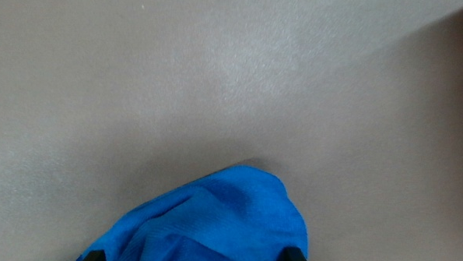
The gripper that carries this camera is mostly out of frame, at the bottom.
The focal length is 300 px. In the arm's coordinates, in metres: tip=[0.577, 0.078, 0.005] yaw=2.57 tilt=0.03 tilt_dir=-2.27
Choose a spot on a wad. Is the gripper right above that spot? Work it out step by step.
Wad: pixel (207, 255)
Spot straight below the gripper: (196, 254)
Error right in the picture ~ 0.007 m
Error up in the picture ~ 0.008 m
Picture right, in the arm's axes = (cos(yaw), sin(yaw)) = (cos(2.57), sin(2.57)) = (-0.841, 0.541)
Picture up, in the arm's axes = (-sin(yaw), cos(yaw)) = (-0.541, -0.841)
Move = error right * picture right + error up * picture up = 0.007 * (-0.841, 0.541) + 0.008 * (-0.541, -0.841) = (-0.010, -0.003) m
Goal = tip + move = (0.577, 0.078) + (-0.010, -0.003) = (0.567, 0.075) m
Length of the move = sqrt((-0.010)**2 + (-0.003)**2) = 0.010 m
Lined up (within 0.02 m)? 0.010 < 0.02, so yes
